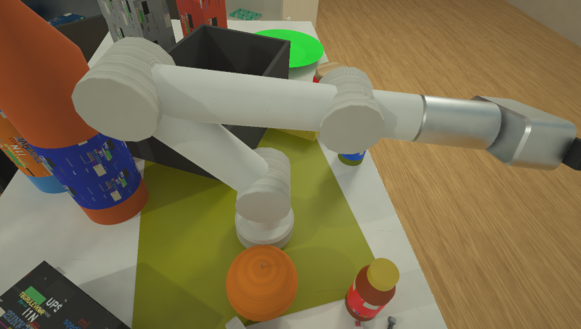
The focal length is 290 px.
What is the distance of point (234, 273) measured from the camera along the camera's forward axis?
0.320 meters

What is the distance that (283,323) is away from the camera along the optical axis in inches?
13.80

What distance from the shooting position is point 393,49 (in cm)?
248.4

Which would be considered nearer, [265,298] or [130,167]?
[265,298]

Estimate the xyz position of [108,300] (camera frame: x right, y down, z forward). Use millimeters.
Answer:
(-222, 166, 355)

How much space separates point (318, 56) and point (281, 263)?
60.1 centimetres

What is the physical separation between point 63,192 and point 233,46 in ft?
1.383

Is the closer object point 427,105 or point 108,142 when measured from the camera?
point 427,105

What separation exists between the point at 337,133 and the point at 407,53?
252.2 centimetres

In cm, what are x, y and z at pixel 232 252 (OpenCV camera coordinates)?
(-8.1, 12.3, 40.6)

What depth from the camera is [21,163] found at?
1.323ft

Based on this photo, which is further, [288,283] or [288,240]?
[288,240]

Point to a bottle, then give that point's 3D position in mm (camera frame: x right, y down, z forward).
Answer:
[372,289], at (85, 130, 303)

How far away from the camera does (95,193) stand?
1.216 ft

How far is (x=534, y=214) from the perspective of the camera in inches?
54.43

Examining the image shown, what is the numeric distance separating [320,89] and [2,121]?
1.263 ft

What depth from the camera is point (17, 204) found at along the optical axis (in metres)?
0.437

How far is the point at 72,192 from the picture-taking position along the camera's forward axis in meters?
0.368
